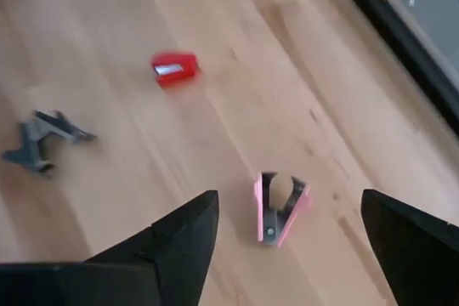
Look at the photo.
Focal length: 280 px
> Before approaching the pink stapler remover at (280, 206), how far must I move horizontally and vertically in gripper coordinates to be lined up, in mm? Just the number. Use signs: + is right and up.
[-1, -64]
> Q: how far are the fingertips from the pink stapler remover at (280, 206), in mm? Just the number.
118
